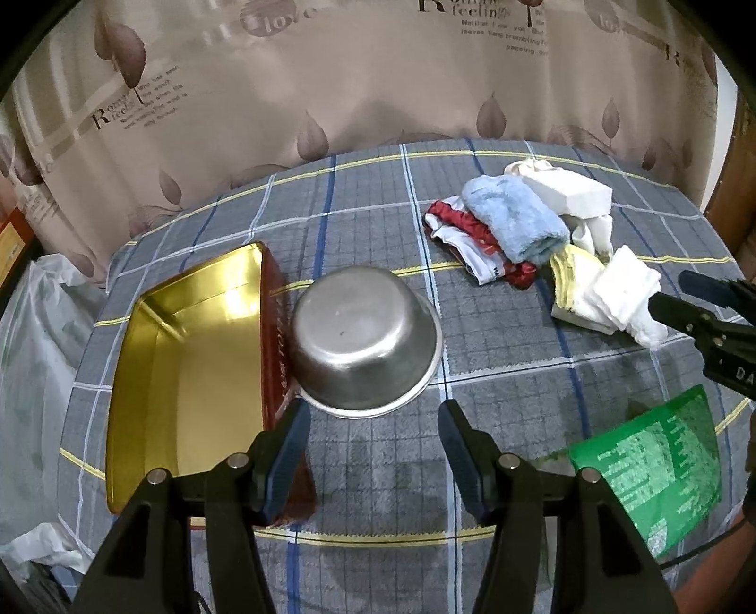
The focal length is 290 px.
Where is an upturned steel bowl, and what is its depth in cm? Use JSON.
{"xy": [364, 340], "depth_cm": 18.3}
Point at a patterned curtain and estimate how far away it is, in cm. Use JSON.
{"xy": [378, 85], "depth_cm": 30.1}
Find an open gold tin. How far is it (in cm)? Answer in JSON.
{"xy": [189, 368], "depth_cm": 23.9}
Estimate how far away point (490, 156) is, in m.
0.346
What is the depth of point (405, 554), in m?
0.137
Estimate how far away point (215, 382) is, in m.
0.226
